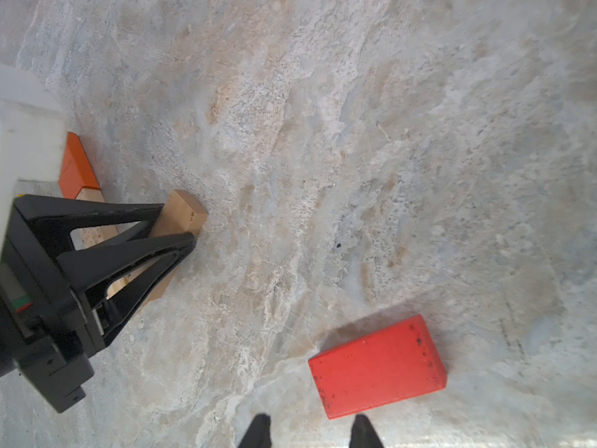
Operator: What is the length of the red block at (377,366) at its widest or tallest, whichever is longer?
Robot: 6.3 cm.
